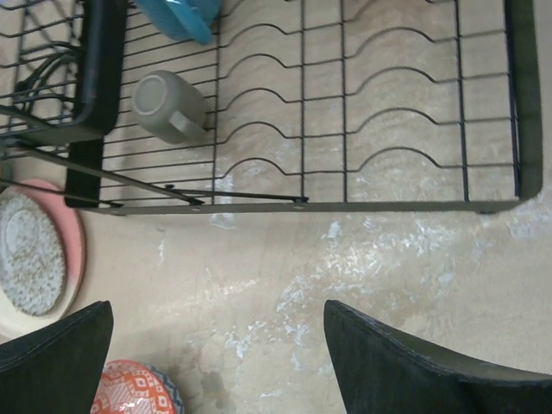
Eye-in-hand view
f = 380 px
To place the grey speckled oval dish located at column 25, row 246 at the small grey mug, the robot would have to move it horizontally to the right in the image.
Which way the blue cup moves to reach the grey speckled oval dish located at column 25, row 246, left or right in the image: left.
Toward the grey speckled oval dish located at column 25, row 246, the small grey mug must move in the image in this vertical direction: down.
